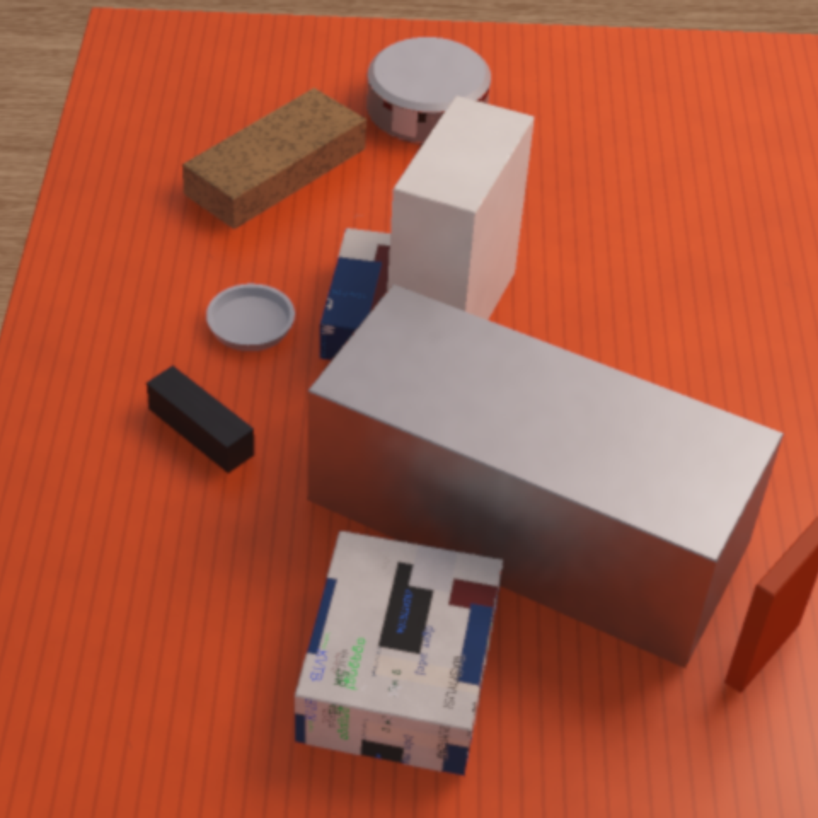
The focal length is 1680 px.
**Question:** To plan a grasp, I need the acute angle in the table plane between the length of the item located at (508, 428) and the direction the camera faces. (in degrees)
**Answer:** 65

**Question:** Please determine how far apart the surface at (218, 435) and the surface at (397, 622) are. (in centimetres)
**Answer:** 17.2

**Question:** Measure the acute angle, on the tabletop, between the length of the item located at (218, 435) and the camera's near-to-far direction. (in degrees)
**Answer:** 49

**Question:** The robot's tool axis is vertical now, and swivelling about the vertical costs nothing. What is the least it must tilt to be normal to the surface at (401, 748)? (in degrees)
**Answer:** 90

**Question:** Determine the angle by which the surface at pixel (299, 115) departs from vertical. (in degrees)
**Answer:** 90

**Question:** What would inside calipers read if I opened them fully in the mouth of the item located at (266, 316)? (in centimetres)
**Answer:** 4.9

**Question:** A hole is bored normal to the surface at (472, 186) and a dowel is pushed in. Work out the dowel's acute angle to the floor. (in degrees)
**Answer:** 90

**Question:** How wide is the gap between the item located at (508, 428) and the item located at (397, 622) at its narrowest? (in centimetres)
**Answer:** 1.4

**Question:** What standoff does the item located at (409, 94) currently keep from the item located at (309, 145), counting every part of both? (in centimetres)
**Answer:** 2.0

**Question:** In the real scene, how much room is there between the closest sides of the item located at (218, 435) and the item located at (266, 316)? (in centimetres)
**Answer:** 4.6

